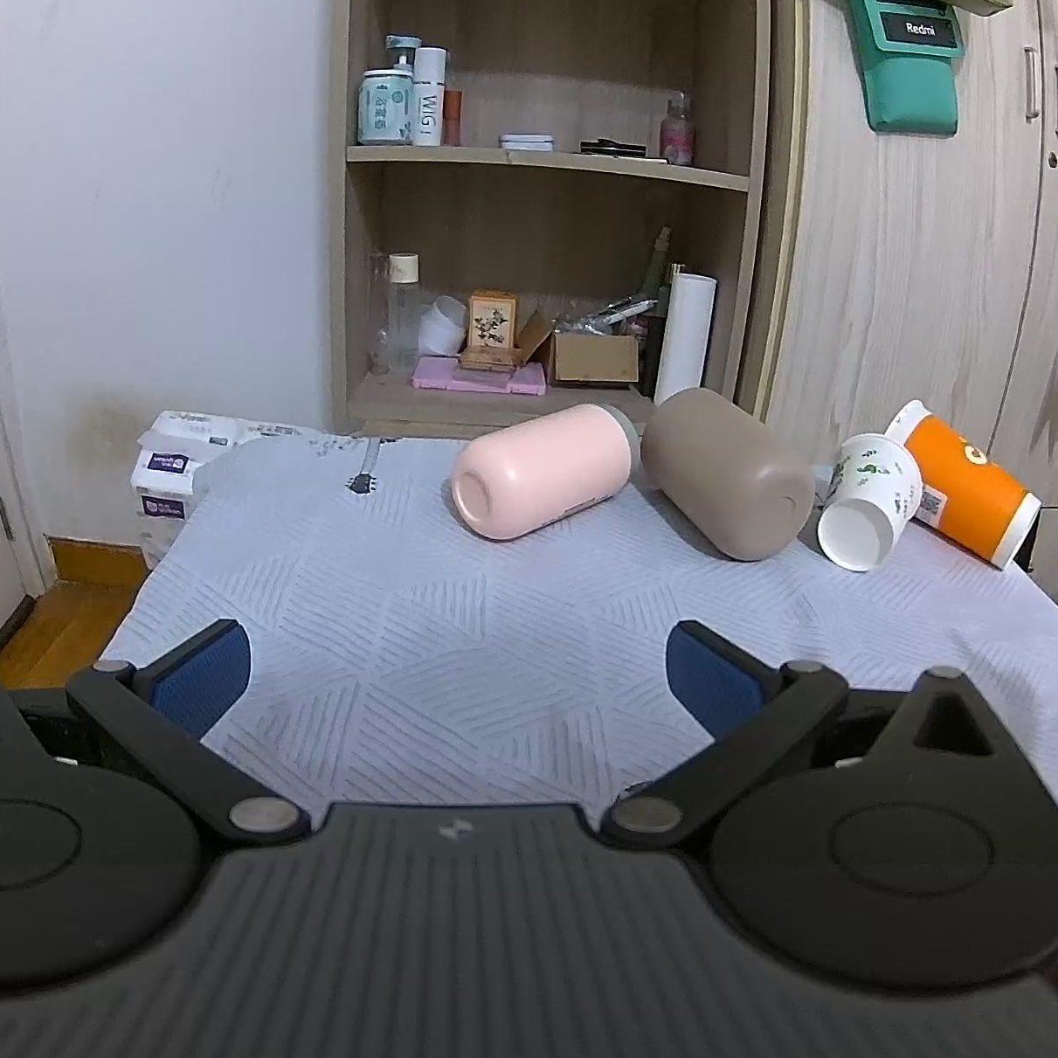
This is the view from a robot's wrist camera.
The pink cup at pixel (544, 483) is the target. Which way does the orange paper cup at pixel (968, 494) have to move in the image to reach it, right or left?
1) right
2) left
2
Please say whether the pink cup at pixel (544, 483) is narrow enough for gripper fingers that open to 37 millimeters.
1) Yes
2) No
2
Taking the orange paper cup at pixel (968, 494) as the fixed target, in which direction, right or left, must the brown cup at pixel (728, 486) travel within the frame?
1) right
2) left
1
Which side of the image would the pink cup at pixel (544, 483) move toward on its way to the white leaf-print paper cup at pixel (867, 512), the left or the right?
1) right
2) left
1
